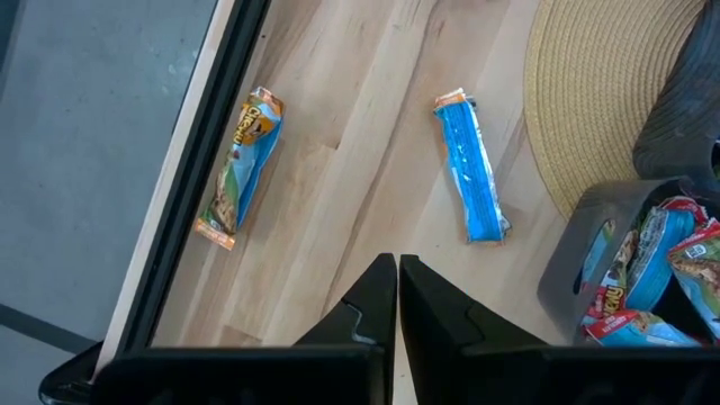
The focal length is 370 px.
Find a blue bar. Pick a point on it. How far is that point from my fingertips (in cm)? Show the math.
Where the fingertips would meet: pixel (397, 269), depth ≈ 11.0 cm
Blue bar: pixel (473, 183), depth ≈ 28.3 cm
Ahead = object depth − fingertip depth = 28.3 − 11.0 = 17.3 cm
Right of the fingertips ≈ 7.5 cm
Down from the fingertips ≈ -3.6 cm
Straight-line distance = √(ahead² + right² + down²) = √(17.3² + 7.5² + (-3.6)²) = 19.2 cm
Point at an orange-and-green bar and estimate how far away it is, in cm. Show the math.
Pixel: (240, 167)
Edges: (214, 240), (271, 93)
Span in pixels = √((271 − 214)² + (240 − 93)²) = 158 px
Real span ≈ 13.2 cm
Distance from the camera = focal length × real span / span in pixels = 370 × 13.2 / 158 = 30.9 cm
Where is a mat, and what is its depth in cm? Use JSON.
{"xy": [585, 101], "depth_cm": 29.8}
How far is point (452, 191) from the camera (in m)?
0.31
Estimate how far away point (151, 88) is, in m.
1.15
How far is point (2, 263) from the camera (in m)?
1.24
